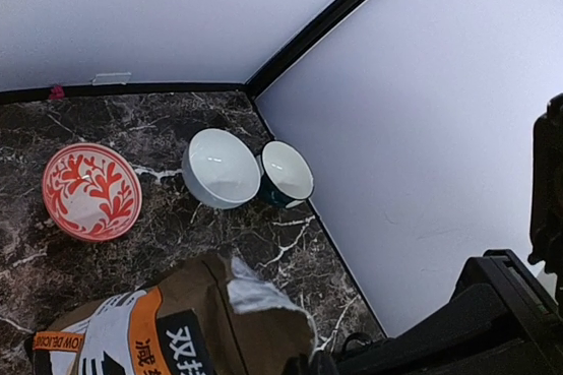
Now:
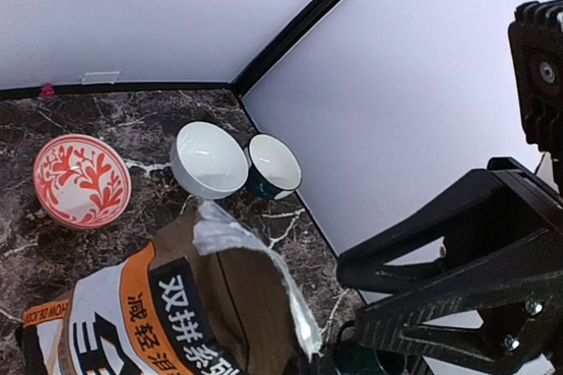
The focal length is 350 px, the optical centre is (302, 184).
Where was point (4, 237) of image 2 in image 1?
[13, 246]
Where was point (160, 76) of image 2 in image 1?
[172, 77]
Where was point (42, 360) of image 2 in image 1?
out of view
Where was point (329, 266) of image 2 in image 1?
[337, 275]
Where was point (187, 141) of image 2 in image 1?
[199, 149]
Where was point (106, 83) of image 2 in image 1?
[117, 84]
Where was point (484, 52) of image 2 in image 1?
[503, 67]
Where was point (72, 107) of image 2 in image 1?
[82, 110]
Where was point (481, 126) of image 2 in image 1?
[496, 142]
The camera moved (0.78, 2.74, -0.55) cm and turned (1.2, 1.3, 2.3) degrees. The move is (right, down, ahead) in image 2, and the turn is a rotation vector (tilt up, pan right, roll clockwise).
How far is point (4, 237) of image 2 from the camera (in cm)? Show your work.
Match in image 1: (13, 246)
Lens distortion: too large to triangulate
Depth by eye ≈ 27.0 cm
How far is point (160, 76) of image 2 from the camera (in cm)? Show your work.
Match in image 1: (172, 77)
Lens distortion: too large to triangulate
Depth by eye ≈ 58.4 cm
